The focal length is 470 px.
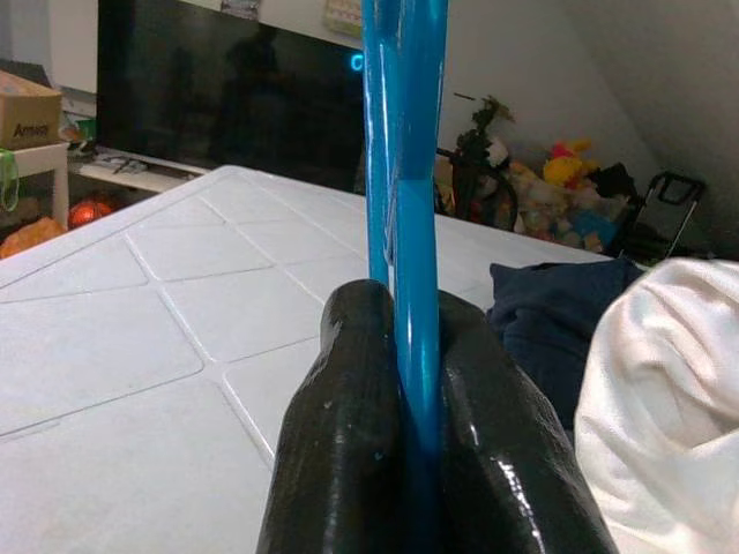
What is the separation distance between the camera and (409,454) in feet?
0.207

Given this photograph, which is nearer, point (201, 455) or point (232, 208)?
point (201, 455)

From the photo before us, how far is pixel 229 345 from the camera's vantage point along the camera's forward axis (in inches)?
11.06

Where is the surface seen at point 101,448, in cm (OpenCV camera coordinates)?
(-11.0, 7.0, 18.9)

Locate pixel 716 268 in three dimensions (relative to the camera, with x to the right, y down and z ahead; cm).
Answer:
(16.2, -0.3, 22.1)

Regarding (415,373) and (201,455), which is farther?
(201,455)

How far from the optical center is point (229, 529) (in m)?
0.173

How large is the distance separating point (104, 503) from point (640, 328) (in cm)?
23.6

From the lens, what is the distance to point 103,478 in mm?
178

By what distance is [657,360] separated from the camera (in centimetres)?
20.8

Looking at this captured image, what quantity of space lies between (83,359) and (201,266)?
144mm

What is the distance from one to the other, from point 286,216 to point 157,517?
1.354 feet

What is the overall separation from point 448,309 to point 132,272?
309 millimetres

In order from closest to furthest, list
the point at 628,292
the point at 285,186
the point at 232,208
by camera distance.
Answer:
1. the point at 628,292
2. the point at 232,208
3. the point at 285,186

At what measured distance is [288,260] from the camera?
0.426 metres

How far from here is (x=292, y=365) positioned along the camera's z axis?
0.914ft

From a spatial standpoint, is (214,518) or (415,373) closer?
(415,373)

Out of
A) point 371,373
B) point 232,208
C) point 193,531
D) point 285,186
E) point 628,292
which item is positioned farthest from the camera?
point 285,186

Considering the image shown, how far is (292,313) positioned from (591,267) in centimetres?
20.4

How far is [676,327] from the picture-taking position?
217 millimetres

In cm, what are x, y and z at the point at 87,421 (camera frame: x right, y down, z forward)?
(-12.2, 6.3, 19.9)

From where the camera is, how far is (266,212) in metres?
0.545

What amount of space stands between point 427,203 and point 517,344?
20.7cm
